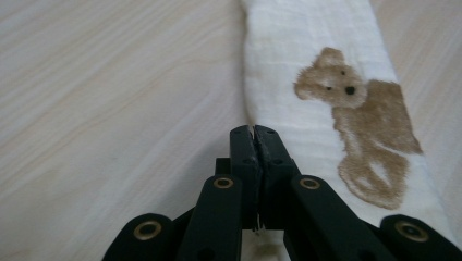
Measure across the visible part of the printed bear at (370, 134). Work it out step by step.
True span ~ 9.0 cm
Edge pixels: (325, 48), (403, 194)
Span in the image = sqrt((403 - 325)**2 + (194 - 48)**2) = 166 px
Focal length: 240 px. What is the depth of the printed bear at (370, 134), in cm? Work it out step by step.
Depth = focal length * true span / span in the image = 240 * 9.0 / 166 = 13.0 cm
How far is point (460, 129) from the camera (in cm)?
12.5
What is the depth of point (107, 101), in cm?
13.3
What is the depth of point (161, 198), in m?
0.114
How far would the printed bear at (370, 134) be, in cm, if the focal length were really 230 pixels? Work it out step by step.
Depth = focal length * true span / span in the image = 230 * 9.0 / 166 = 12.5 cm
